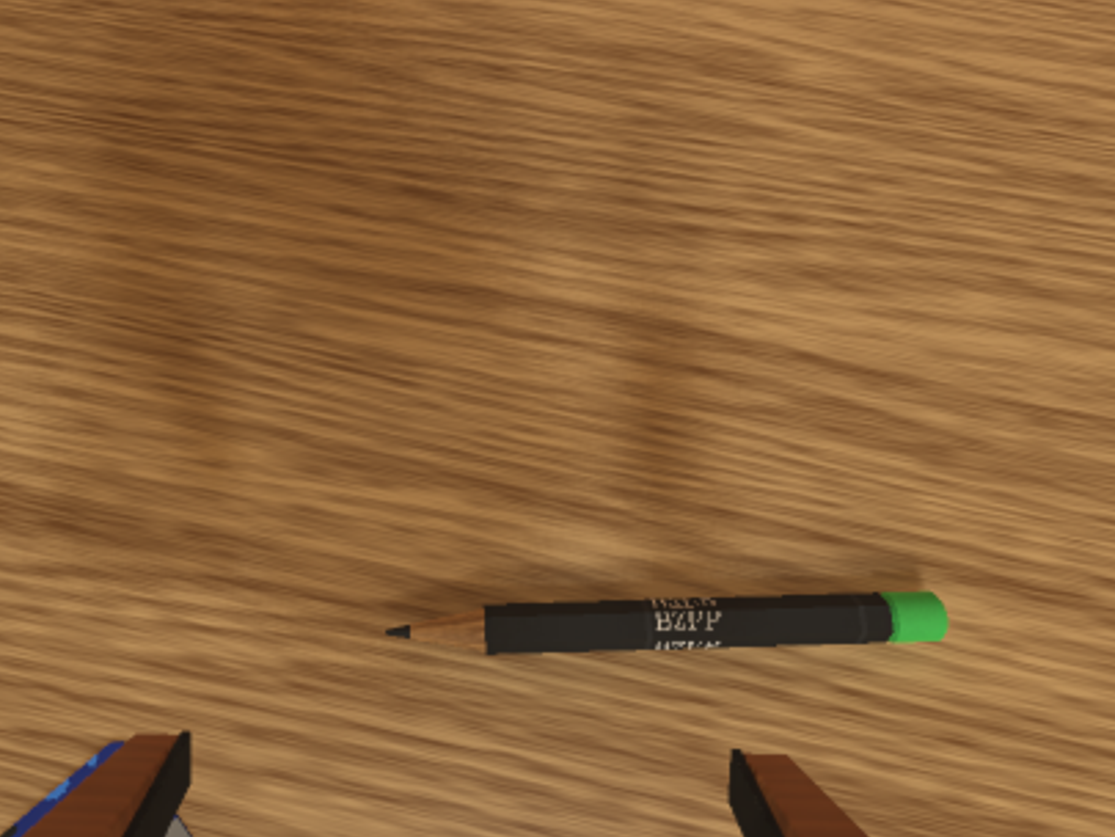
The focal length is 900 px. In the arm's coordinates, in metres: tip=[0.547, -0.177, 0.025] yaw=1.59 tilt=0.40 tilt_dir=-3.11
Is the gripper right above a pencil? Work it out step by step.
Pencil: pixel (689, 623)
Spot straight below the gripper: (461, 721)
Gap right in the picture ≈ 0.041 m
Gap up in the picture ≈ 0.019 m
Picture right, in the arm's axes = (cos(yaw), sin(yaw)) = (cos(1.59), sin(1.59)) = (-0.019, 1.000)
Picture up, in the arm's axes = (-sin(yaw), cos(yaw)) = (-1.000, -0.019)
Move = gap right * picture right + gap up * picture up = 0.041 * (-0.019, 1.000) + 0.019 * (-1.000, -0.019) = (-0.020, 0.041) m
New position = tip + move = (0.547, -0.177) + (-0.020, 0.041) = (0.527, -0.136) m
Distance to move = sqrt((-0.020)^2 + 0.041^2) = 0.046 m
Lined up (within 0.02 m)? 0.046 >= 0.02, so no
